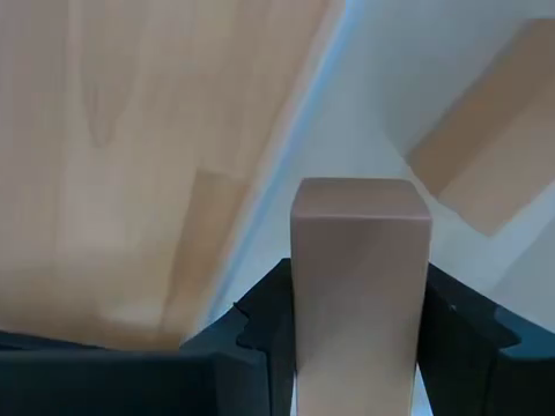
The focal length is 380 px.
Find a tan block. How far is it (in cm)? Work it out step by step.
Pixel: (361, 221)
Edges: (294, 297), (422, 297)
Size in pixels = 422 − 294 = 128 px
True size ≈ 2.7 cm
Distance from the camera = focal length × true size / size in pixels = 380 × 2.7 / 128 = 8.0 cm
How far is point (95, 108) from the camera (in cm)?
13.3
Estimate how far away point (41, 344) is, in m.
0.18
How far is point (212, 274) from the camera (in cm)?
17.9
